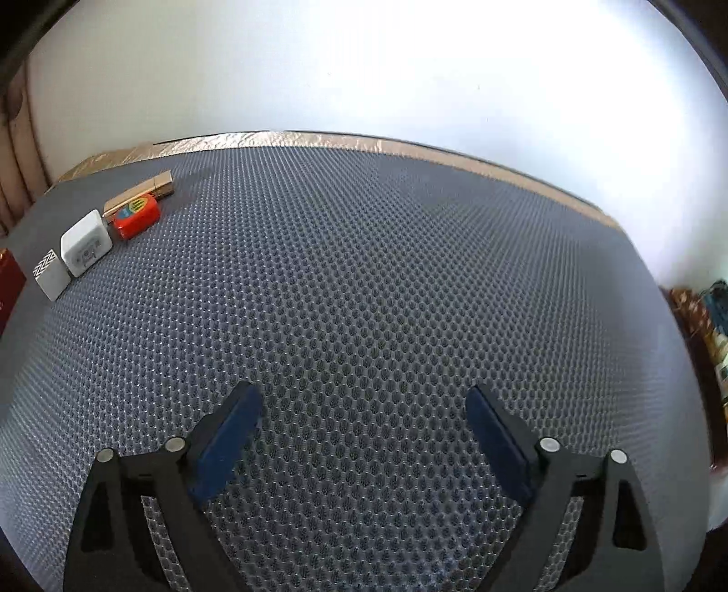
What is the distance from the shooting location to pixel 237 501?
0.095 meters

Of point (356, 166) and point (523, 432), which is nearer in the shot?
point (523, 432)

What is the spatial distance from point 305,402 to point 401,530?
3.01 inches

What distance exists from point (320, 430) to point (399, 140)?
1.354ft

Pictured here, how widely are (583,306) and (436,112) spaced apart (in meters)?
0.339

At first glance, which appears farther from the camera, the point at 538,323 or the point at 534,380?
the point at 538,323

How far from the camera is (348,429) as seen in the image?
0.124 meters

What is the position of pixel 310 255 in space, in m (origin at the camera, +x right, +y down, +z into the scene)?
(-0.035, -0.037, 0.188)

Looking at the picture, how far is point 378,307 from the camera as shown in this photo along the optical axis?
0.167 meters

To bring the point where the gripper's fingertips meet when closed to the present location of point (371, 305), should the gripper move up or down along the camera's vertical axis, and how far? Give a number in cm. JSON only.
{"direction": "up", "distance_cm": 3.9}

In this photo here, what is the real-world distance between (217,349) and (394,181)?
228 mm

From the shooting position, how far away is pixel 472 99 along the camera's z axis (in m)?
0.315

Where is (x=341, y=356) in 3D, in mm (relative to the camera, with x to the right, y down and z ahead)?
(-11, 25, 147)

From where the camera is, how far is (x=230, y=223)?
0.203 meters

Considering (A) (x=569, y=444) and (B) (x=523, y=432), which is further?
(A) (x=569, y=444)

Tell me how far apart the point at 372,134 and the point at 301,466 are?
1.426 ft

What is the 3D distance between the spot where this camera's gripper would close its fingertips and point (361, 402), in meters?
0.009

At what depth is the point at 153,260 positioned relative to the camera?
0.561 ft

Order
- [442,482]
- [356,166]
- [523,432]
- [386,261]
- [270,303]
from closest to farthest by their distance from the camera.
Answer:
[523,432], [442,482], [270,303], [386,261], [356,166]

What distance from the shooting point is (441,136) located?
36.9cm

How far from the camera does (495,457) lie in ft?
0.251

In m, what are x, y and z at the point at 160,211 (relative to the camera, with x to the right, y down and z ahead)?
(-0.194, -0.094, 0.209)

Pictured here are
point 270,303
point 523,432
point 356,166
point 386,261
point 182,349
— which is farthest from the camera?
point 356,166

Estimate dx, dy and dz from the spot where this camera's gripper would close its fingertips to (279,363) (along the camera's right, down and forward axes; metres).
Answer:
(-0.044, -0.009, 0.010)

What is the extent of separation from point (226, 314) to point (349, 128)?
362 millimetres

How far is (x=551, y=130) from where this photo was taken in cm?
32.0

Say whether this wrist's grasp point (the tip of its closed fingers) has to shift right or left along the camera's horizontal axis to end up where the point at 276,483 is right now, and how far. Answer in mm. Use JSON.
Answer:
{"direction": "left", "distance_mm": 39}
